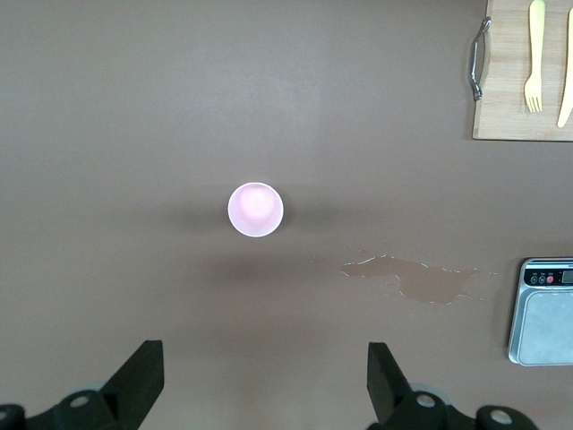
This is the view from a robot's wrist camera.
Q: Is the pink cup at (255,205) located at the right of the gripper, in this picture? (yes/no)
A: no
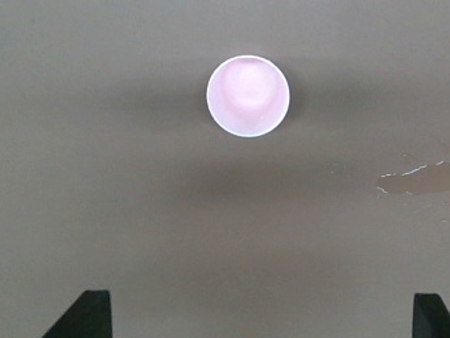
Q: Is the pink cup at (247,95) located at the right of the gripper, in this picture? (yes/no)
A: no
